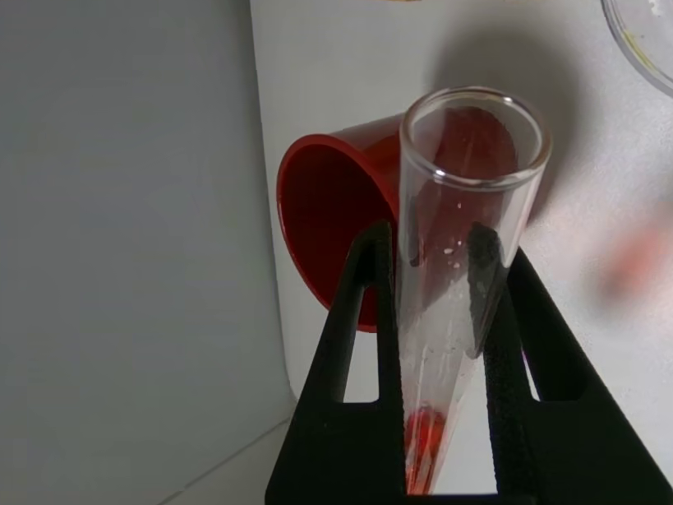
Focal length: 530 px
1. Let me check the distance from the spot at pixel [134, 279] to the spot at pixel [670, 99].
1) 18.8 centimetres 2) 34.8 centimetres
2) 34.8 centimetres
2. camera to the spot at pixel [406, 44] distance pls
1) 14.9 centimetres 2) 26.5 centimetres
2) 26.5 centimetres
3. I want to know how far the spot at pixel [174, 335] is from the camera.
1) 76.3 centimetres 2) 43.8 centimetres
2) 43.8 centimetres
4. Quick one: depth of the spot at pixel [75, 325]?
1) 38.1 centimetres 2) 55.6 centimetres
1) 38.1 centimetres
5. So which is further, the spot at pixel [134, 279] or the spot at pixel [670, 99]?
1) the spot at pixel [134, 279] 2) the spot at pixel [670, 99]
1) the spot at pixel [134, 279]
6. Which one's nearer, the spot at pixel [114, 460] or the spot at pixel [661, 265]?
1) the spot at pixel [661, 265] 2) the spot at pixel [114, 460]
1) the spot at pixel [661, 265]
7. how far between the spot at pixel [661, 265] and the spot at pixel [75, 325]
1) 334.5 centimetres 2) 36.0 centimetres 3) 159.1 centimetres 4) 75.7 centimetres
2) 36.0 centimetres
